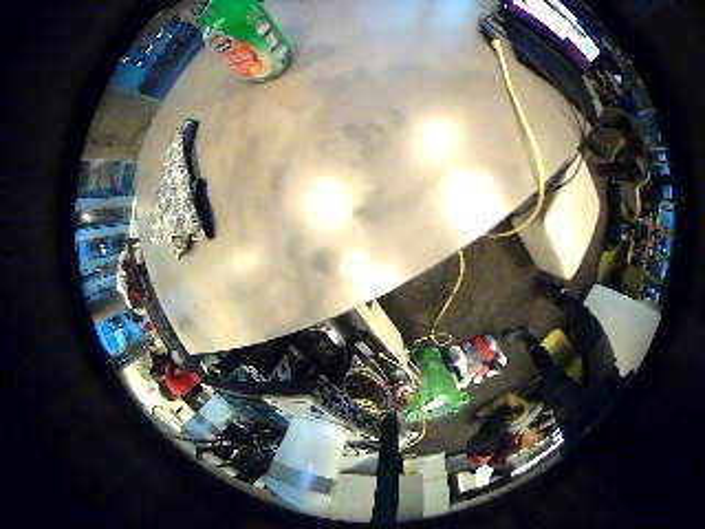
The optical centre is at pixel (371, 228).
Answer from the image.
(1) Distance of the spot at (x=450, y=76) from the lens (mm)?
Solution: The spot at (x=450, y=76) sits about 174 mm away.
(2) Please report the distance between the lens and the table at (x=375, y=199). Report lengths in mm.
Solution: That's 186 mm.
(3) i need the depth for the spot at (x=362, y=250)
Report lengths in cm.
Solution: The spot at (x=362, y=250) sits about 18.9 cm away.
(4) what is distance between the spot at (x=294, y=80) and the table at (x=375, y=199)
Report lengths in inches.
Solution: approx 8.6 in
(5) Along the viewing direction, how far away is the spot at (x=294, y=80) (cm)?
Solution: Close to 18.0 cm.
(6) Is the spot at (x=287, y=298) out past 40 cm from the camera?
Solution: No
